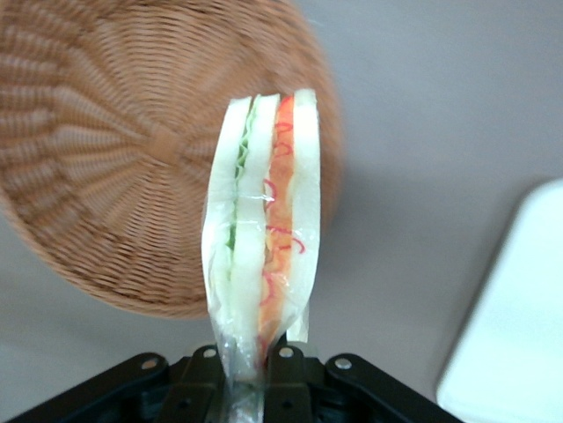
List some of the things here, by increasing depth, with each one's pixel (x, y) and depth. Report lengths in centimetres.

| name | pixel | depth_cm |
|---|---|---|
| brown wicker basket | [112, 112] | 29.3 |
| white plastic tray | [506, 366] | 34.3 |

